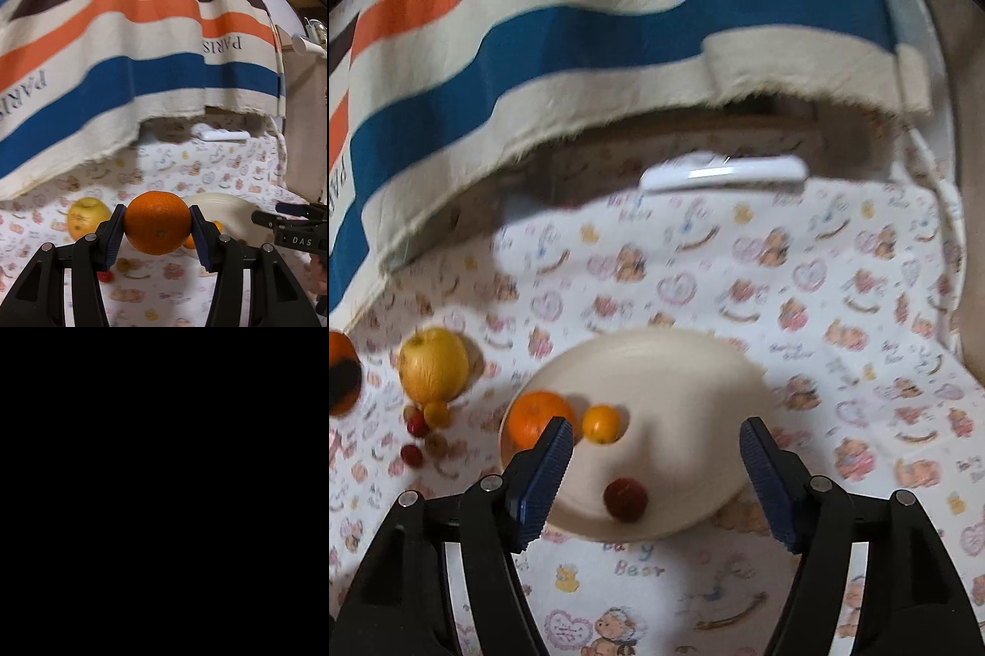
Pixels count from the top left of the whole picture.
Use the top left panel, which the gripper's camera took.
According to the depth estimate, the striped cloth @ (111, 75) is 153mm from the camera.
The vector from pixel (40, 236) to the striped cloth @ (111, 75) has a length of 337mm.
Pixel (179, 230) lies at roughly 93mm from the camera.
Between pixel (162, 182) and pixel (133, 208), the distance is 234mm.
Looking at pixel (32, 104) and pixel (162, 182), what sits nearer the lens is pixel (32, 104).
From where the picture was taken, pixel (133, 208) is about 97mm away.
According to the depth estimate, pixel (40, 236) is 225mm from the camera.
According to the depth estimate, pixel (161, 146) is 306mm from the camera.
